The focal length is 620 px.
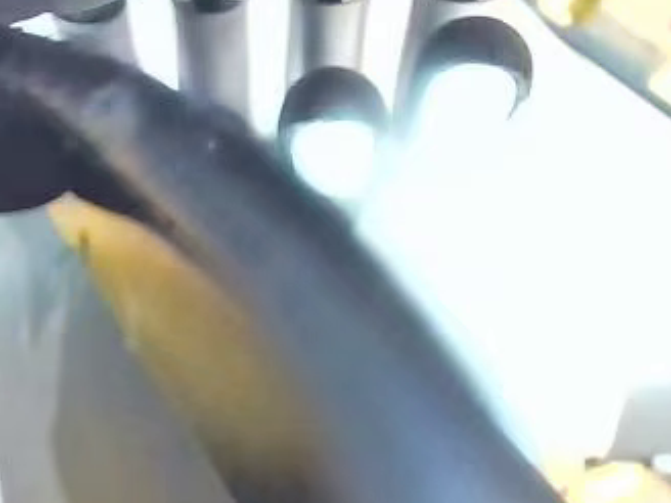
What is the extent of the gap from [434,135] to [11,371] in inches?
2.92

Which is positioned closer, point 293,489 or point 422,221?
point 293,489

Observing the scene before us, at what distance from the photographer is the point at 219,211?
6.6 centimetres

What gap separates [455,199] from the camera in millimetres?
105

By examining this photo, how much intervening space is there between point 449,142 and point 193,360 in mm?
60

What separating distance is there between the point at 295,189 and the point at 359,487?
0.032 meters

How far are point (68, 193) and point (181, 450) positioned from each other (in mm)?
44

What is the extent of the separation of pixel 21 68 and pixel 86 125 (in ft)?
0.044

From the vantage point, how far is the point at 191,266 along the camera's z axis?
0.216 feet

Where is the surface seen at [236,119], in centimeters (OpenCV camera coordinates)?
(-1.3, -1.7, 7.8)

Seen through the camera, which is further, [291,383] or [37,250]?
[37,250]

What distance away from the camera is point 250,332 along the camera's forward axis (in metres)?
0.062

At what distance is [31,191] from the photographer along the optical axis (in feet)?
0.289

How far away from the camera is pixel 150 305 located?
69mm

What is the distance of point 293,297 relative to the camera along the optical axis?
0.203ft

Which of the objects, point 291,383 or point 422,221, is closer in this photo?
point 291,383

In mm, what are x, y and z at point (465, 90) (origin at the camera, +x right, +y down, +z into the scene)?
(21, -26, 103)

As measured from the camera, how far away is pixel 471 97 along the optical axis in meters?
0.103

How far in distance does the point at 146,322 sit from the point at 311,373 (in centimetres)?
2.1

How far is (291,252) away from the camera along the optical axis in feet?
0.211

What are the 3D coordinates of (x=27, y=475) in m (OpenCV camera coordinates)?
(-0.033, 0.024, 0.065)
